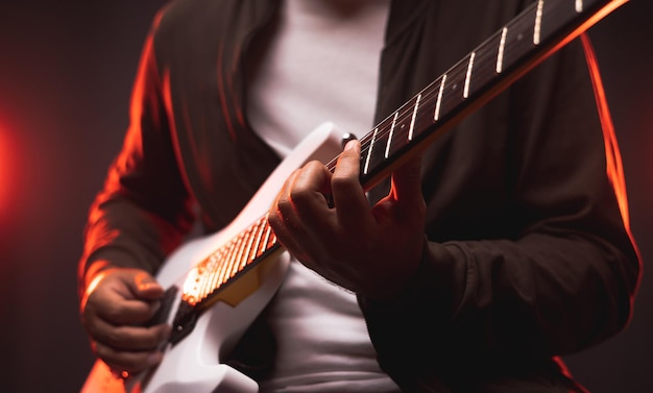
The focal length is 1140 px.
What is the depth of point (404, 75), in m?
1.497
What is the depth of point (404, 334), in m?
1.262
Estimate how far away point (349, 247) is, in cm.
118.5
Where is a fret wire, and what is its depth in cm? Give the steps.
Position in the image: (390, 134)
Edges: (386, 157), (397, 111)
Size in pixels = sqrt((397 - 386)^2 + (157 - 111)^2) = 47 px
Actual size ≈ 4.9 cm
Distance from the camera = focal length * actual size / size in pixels = 1140 * 4.9 / 47 = 118.9 cm
